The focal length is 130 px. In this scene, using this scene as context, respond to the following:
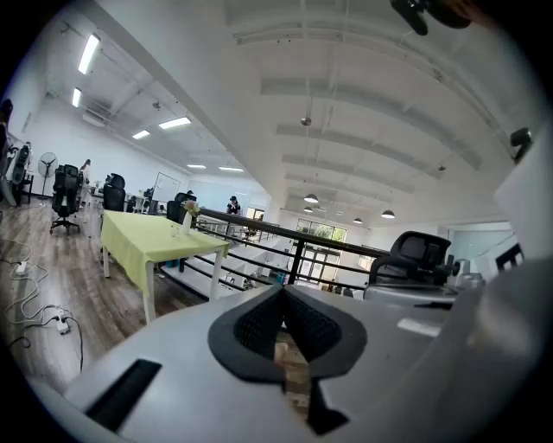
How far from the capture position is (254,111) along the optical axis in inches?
86.87

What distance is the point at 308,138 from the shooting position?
10.843ft

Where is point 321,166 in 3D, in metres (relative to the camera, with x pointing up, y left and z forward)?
(2.009, -1.634, 4.508)

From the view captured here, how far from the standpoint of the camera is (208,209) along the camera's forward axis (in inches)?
56.47

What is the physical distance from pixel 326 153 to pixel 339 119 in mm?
1438

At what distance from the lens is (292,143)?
385.9cm

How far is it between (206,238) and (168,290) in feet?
2.88

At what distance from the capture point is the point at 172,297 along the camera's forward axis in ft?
3.53

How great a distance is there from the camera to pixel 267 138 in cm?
321.6

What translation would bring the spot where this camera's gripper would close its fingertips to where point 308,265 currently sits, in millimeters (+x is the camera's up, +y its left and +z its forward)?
(-2704, -1847, 7564)

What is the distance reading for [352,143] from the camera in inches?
118.66

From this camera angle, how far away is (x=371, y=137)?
2.64m

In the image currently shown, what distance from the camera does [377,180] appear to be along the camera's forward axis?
13.617ft

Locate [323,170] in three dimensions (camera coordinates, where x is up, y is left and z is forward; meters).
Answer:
(1.977, -1.786, 4.756)

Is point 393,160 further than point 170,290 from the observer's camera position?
Yes

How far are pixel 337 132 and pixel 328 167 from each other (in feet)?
5.17

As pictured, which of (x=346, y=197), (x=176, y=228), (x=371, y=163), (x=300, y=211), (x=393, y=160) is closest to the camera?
(x=176, y=228)

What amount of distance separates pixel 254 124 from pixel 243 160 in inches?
32.98

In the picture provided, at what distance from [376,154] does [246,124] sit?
3685mm

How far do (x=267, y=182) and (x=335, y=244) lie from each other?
3689mm

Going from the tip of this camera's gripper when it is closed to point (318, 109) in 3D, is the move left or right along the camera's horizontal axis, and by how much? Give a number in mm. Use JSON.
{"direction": "right", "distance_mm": 910}

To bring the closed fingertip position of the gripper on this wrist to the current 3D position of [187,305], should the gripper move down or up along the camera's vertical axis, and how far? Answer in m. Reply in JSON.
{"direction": "down", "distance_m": 0.835}

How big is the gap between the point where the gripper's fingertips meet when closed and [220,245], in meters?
1.13

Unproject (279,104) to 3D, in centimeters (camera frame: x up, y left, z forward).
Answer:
(273.0, -3.8, 245.8)

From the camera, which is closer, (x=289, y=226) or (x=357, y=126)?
(x=357, y=126)

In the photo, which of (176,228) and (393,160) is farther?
(393,160)

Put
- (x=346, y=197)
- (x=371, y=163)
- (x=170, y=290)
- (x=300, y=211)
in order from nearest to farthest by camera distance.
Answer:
1. (x=170, y=290)
2. (x=371, y=163)
3. (x=346, y=197)
4. (x=300, y=211)
